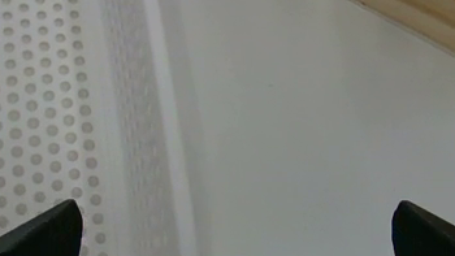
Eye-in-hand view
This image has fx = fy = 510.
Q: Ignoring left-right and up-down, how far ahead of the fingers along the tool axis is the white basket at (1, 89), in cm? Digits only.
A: 15.2
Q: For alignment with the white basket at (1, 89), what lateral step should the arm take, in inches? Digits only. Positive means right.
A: -5.8
